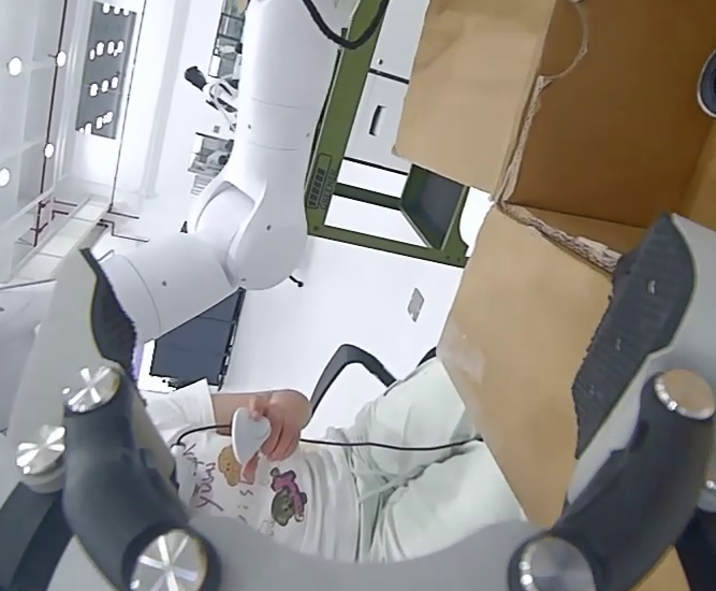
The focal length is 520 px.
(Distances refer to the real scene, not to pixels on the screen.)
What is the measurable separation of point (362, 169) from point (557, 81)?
1.858m

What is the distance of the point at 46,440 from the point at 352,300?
2980 mm

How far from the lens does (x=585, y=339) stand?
24.4cm

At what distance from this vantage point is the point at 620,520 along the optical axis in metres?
0.063

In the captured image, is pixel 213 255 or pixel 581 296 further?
pixel 213 255

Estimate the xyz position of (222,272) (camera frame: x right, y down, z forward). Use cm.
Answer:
(-14.0, -2.5, 52.8)

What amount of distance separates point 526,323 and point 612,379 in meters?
0.212

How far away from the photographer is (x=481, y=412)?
32.0 centimetres

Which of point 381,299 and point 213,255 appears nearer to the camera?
point 213,255

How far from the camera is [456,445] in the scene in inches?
32.86

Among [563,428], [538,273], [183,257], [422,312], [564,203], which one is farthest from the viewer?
[422,312]

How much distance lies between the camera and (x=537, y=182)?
1.131 ft

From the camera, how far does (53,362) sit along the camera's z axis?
0.095 m

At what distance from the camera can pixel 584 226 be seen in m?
0.316

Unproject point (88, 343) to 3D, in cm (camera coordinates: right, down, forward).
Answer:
(-4.9, 0.8, 9.6)

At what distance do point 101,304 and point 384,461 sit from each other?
0.845 m

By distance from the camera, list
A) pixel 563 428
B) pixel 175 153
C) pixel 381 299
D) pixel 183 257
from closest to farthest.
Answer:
pixel 563 428 < pixel 183 257 < pixel 381 299 < pixel 175 153

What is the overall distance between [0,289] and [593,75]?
48.7 centimetres

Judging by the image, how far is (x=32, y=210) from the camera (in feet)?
21.720

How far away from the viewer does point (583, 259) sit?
0.259 m

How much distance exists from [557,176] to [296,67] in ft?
0.782

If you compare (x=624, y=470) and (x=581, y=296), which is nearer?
(x=624, y=470)

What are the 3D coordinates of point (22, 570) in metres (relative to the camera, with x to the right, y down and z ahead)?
(-0.046, 0.037, 0.074)
